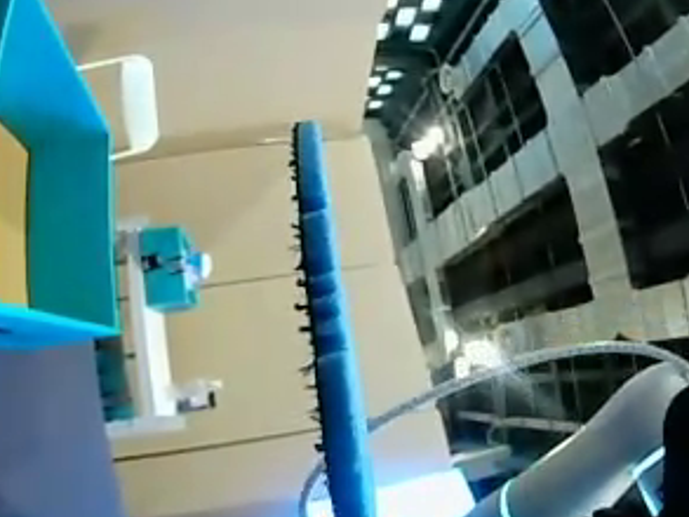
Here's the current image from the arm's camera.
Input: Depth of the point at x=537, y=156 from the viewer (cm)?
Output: 529.0 cm
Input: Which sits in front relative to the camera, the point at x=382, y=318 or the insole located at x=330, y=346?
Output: the insole located at x=330, y=346
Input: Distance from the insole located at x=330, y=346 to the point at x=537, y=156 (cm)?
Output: 576.0 cm
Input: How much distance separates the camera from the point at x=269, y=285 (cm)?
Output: 241.0 cm
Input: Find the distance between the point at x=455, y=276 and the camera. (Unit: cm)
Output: 711.4 cm
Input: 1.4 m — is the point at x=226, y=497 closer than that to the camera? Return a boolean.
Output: false
